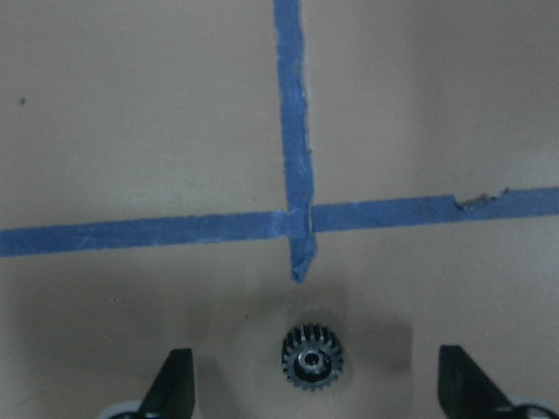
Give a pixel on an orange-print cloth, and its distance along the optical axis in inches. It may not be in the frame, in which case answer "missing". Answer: missing
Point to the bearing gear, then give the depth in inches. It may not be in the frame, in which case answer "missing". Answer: (314, 358), 6 inches
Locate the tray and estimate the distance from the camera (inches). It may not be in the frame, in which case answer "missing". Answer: missing
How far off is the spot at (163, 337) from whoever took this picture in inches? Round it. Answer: 6
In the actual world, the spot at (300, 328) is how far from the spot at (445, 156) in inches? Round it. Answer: 3
